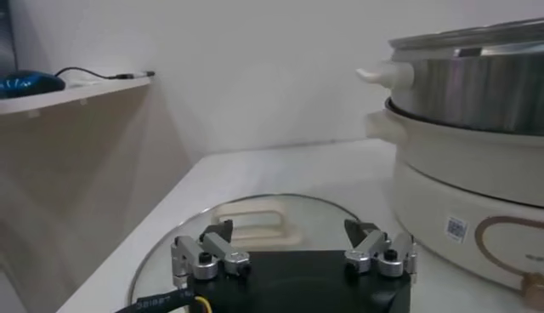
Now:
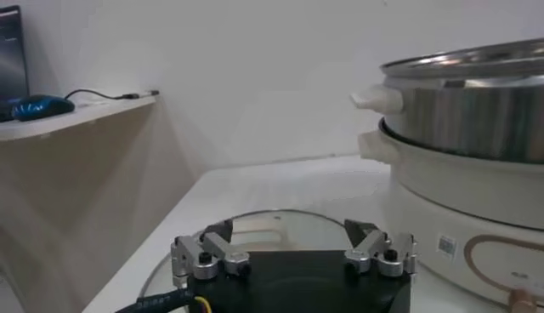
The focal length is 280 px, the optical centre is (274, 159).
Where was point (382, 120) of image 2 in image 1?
[389, 99]
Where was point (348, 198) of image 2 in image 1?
[349, 183]
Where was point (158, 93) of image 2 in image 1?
[154, 74]
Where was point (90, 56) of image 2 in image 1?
[82, 35]
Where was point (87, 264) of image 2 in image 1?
[82, 250]
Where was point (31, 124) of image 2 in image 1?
[17, 99]
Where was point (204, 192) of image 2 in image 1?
[201, 177]
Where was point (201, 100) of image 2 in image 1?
[198, 82]
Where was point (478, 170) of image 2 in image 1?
[495, 146]
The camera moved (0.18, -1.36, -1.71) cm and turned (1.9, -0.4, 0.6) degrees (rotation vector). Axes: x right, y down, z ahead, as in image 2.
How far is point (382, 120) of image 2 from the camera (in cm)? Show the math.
In image 1: (389, 99)
Lens distortion: small
Corrected for the turn = (389, 99) rotated by (-1.9, 0.4, -0.6) degrees = (390, 107)
Parallax in y = 107 − 120 = -13 px
Pixels from centre = 107 − 159 = -52 px
Depth = (focal length × move down − pixels from centre × move ahead) ÷ parallax = (280 × (-1.36) − (-52) × (-1.71)) ÷ (-13) = (-380.8 − 88.92) ÷ (-13) = -469.72 ÷ (-13) = 36.1 cm
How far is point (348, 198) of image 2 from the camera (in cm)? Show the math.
In image 1: (349, 183)
Lens distortion: small
Corrected for the turn = (349, 183) rotated by (-1.9, 0.4, -0.6) degrees = (352, 192)
Parallax in y = 192 − 198 = -6 px, too small to triangulate
Estimated depth ≈ 49.0 cm
